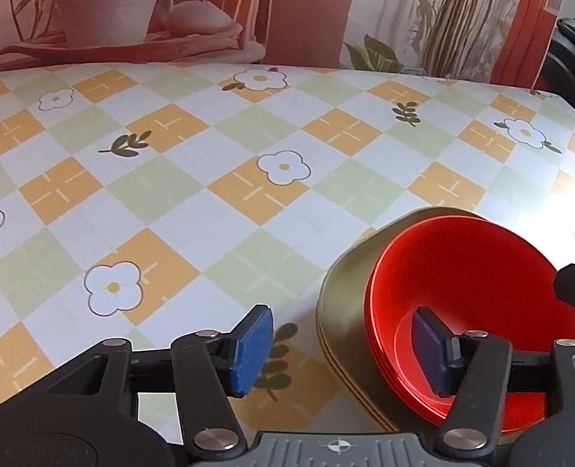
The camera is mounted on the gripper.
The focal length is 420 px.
Question: Depth-wise, which is further back, pixel (284, 85) or pixel (20, 179)?
Answer: pixel (284, 85)

Question: Checking: how far is pixel (153, 17) from my camera right now? Roughly is fine.
Answer: 19in

Question: Pixel (252, 147) vs pixel (128, 330): how much deeper into the scene is the first? Roughly is fine.
Answer: 5in

Question: What's the range from the camera to pixel (313, 313)? Roughly is fine.
Answer: 10in

Question: How far off is pixel (221, 228) from whoever took this picture? Roughly is fine.
Answer: 12in

